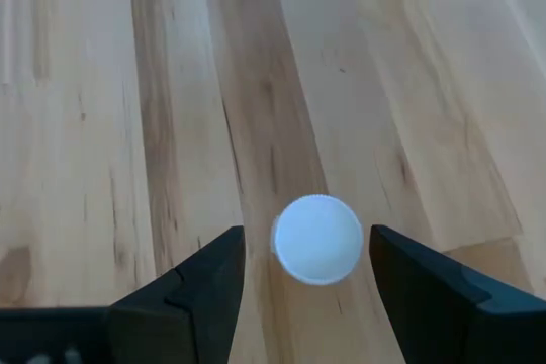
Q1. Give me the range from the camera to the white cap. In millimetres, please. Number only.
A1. 98

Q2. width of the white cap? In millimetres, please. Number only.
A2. 27

